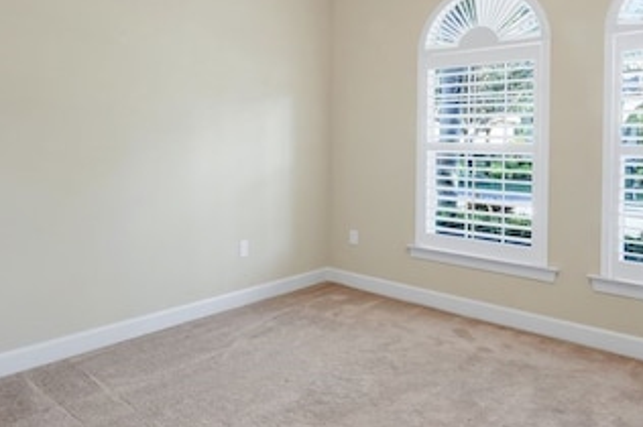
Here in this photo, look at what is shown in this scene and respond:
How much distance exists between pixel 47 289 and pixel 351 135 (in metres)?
2.73

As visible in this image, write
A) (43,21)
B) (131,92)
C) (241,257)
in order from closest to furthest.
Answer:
(43,21), (131,92), (241,257)

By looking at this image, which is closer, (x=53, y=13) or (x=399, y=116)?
(x=53, y=13)

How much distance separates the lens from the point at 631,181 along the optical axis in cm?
353

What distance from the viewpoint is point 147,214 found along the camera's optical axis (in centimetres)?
342

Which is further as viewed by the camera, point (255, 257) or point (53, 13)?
point (255, 257)

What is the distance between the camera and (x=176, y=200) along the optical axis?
11.8ft

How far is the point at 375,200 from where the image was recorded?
4.63 meters

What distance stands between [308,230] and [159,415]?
2396 millimetres

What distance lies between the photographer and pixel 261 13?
4.09 metres

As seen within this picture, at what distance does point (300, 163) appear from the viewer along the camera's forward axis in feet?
15.1

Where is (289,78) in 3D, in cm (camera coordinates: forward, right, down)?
(441, -28, -111)

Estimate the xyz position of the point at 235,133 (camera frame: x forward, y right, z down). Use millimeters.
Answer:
(3983, -656, -600)

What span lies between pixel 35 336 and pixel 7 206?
747 mm

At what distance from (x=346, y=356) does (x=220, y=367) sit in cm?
75

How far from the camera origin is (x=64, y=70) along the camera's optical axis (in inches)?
113

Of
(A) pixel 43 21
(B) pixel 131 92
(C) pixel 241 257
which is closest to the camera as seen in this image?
(A) pixel 43 21

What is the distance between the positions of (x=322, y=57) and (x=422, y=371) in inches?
105

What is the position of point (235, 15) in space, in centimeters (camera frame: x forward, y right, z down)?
(388, -65, -146)

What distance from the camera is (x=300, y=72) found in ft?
14.8

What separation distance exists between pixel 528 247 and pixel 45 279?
3.04m

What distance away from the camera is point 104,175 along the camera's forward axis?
315 centimetres

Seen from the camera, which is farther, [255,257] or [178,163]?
[255,257]
